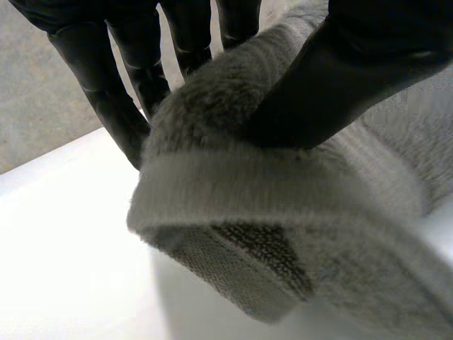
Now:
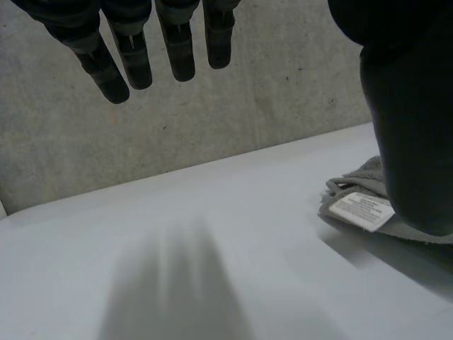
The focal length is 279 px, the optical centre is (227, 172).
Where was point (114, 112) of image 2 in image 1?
[41, 67]
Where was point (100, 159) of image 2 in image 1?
[44, 120]
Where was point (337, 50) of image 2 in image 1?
out of view
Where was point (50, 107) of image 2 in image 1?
out of view
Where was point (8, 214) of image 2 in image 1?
out of view
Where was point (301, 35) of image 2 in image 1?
out of view
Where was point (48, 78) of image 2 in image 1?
out of view
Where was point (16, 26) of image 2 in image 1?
out of view
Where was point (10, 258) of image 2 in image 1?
out of view
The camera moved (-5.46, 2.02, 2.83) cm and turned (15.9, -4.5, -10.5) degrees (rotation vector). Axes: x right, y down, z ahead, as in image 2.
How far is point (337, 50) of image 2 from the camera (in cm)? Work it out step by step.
Match in image 1: out of view, so can't triangulate
Depth ≈ 67.6 cm
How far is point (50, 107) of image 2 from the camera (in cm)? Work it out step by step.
Match in image 1: out of view, so can't triangulate
Depth ≈ 55.8 cm
